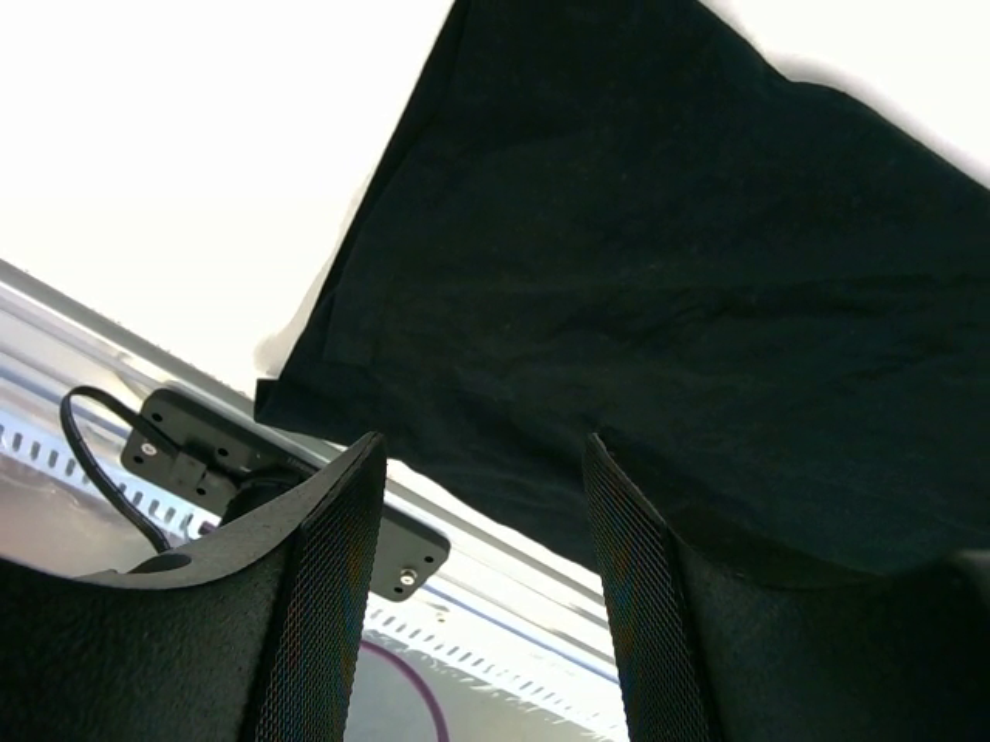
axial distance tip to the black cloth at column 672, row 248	4.9 inches
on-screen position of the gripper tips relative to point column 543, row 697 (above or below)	Above
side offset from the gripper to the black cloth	Right: 3.1 inches
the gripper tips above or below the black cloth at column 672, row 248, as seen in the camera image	Below
